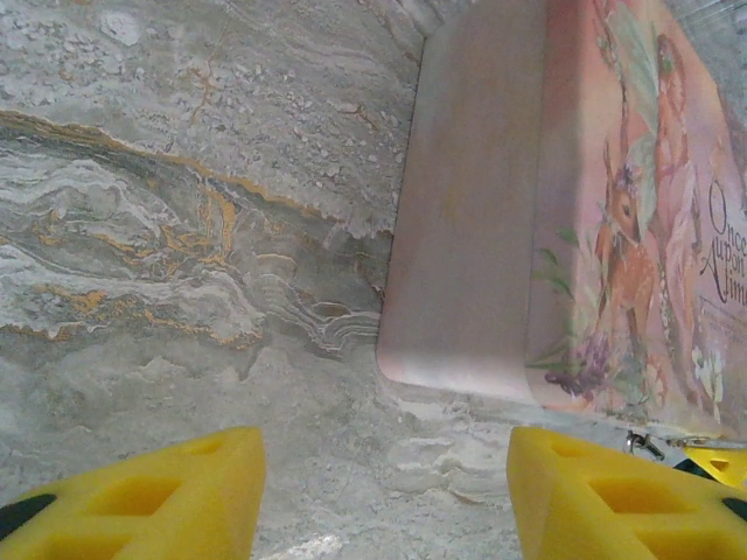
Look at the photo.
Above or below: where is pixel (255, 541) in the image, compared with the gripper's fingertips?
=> below
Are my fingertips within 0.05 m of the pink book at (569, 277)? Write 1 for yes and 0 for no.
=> 0
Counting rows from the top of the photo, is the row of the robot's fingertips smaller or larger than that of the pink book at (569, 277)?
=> larger
